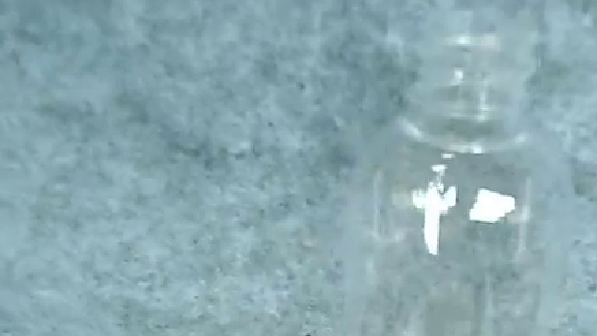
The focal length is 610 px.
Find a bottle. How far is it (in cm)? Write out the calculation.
Pixel: (455, 231)
Edge pixels: (346, 270), (555, 301)
Size in the image = sqrt((555 - 346)^2 + (301 - 270)^2) = 211 px
True size: about 5.0 cm
Distance from the camera = focal length * true size / size in the image = 610 * 5.0 / 211 = 14.5 cm
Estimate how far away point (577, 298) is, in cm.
14.2
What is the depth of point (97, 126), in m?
0.135
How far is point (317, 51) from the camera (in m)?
0.121
